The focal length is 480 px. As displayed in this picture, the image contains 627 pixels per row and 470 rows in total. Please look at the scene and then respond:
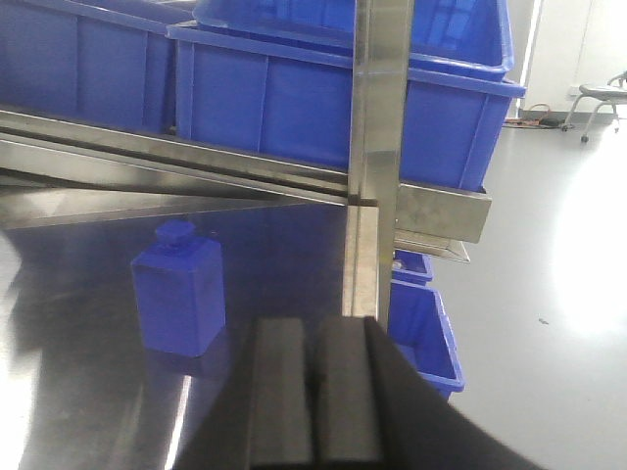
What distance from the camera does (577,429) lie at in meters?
1.27

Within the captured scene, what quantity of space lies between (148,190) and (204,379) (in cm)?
39.9

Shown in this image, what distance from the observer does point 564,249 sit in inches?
88.24

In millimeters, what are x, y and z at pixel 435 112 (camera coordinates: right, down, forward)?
(159, -140, 633)

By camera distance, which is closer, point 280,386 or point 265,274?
point 280,386

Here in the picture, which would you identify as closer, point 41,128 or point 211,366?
point 211,366

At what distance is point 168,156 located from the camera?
0.67m

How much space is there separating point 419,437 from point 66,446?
26.2cm

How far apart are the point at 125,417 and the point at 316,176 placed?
1.402ft

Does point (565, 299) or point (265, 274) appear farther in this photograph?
point (565, 299)

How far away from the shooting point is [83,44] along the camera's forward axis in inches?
27.31

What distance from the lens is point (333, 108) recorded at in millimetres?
646

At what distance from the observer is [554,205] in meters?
2.75

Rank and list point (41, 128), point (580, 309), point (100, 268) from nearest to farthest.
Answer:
point (100, 268) → point (41, 128) → point (580, 309)

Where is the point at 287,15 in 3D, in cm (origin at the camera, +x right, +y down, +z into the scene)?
(-4.8, -37.3, 88.6)

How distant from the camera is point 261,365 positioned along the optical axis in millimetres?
94

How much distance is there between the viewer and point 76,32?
68.6cm

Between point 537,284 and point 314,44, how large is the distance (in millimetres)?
1669

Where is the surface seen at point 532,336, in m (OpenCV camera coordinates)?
(0.736, 0.396, 1.637)

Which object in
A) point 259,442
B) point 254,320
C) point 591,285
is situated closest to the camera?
point 259,442

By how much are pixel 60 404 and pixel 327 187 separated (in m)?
0.43

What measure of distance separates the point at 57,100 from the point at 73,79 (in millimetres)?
44

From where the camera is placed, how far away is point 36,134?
2.206 feet
